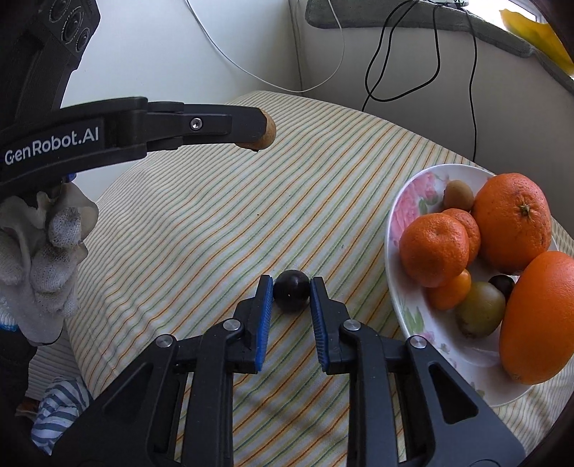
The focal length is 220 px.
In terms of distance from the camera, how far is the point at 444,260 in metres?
0.077

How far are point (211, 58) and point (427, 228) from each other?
394mm

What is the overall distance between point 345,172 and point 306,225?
6.5 centimetres

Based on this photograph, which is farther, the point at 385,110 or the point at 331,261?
the point at 385,110

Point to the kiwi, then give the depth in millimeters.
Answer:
[267,135], 106 millimeters

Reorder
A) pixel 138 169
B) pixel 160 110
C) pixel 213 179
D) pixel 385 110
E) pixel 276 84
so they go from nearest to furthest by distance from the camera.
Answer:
pixel 160 110 → pixel 213 179 → pixel 138 169 → pixel 385 110 → pixel 276 84

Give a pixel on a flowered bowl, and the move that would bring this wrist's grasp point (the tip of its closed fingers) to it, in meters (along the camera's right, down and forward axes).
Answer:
(405,201), offset (0.073, -0.052, -0.004)

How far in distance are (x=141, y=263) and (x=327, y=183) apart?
175 millimetres

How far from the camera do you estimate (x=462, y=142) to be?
0.276 metres

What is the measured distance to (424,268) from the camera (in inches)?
3.30

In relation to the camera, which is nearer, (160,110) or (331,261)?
(160,110)

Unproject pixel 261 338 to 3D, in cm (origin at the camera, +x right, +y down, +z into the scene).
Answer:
(-1.0, 4.0, 7.1)

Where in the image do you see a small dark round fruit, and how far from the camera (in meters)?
(291, 295), 0.113 meters

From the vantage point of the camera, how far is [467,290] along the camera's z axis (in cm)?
8.6

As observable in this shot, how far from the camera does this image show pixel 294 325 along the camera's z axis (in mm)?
118

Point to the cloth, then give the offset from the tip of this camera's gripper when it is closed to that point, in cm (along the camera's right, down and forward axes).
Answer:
[201,216], offset (-7.7, -4.6, 5.3)

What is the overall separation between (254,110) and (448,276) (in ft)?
0.389

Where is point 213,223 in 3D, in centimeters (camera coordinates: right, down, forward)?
(-6.1, -0.2, 17.5)

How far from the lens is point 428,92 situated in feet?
0.855

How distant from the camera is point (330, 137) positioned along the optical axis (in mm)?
224

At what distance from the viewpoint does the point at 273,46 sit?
1.117 feet
